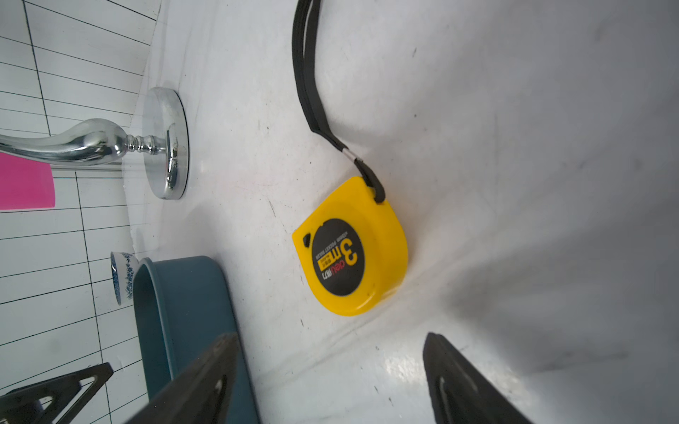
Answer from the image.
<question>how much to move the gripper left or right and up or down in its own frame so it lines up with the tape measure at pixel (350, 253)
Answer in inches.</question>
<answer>Move the gripper 0.3 inches right and 0.9 inches up.</answer>
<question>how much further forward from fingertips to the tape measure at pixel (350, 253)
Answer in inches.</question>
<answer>About 1.1 inches along the axis.</answer>
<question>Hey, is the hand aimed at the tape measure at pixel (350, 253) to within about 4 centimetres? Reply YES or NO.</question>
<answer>YES.</answer>
